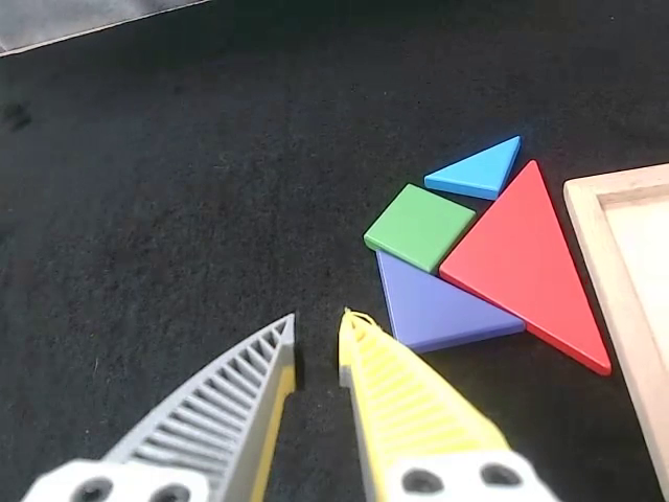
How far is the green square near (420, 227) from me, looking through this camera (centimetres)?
About 20.4 cm.
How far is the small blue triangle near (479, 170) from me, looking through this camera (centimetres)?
About 21.6 cm.
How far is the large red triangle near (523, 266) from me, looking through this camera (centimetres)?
About 18.5 cm.
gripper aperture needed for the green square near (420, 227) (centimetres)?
About 3.3 cm.
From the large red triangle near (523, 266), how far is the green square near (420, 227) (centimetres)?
About 4.3 cm.
